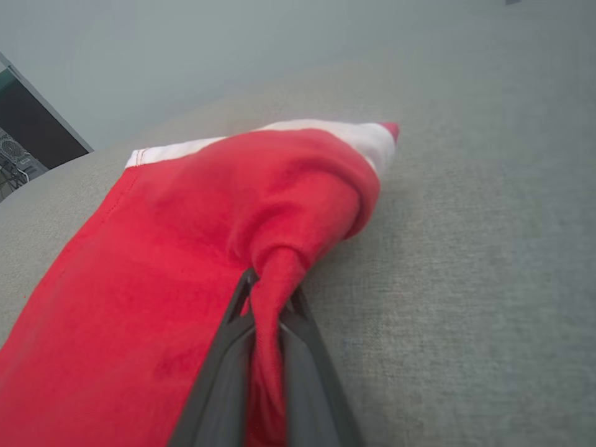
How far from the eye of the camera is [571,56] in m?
0.193

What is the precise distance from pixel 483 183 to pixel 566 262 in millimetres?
48

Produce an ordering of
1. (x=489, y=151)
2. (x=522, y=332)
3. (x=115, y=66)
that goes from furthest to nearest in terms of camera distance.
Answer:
1. (x=115, y=66)
2. (x=489, y=151)
3. (x=522, y=332)

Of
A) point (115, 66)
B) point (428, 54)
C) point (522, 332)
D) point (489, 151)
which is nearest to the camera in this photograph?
point (522, 332)

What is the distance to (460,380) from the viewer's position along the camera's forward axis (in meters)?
0.104

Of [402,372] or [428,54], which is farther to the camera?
[428,54]

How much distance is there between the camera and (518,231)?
130 mm

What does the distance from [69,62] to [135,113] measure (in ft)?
0.518

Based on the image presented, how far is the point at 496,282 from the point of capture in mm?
120

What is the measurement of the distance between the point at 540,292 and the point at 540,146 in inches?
3.04

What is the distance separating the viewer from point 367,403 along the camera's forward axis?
0.108 meters

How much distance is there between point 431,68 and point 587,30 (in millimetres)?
91

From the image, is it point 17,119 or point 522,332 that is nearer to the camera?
point 522,332

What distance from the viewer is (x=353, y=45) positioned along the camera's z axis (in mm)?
577

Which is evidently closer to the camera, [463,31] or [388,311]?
[388,311]

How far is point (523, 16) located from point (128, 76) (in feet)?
2.226

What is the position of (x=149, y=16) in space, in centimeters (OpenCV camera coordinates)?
(-27.1, -37.8, 55.3)

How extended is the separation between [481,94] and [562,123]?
1.95 inches

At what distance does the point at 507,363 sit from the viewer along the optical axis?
103mm

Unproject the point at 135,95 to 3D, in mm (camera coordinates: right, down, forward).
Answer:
(-366, -290, 673)

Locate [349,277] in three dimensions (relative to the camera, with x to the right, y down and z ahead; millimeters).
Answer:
(23, 25, 141)

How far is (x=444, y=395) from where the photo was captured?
0.338ft

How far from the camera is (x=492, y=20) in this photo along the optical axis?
10.32 inches
